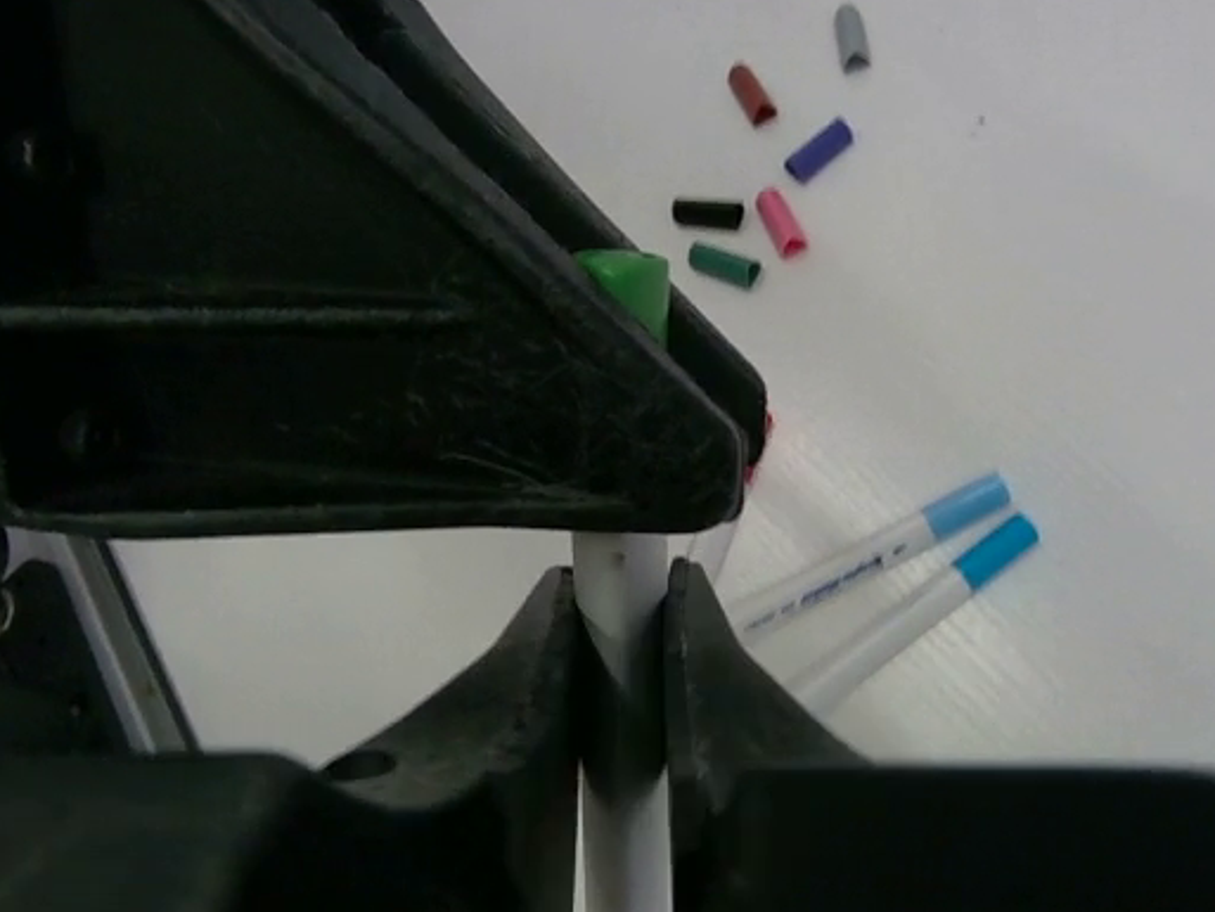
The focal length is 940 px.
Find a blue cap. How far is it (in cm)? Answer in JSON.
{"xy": [1014, 534], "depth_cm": 32.0}
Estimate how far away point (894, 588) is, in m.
0.331
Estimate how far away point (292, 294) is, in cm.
9.8
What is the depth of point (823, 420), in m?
0.362
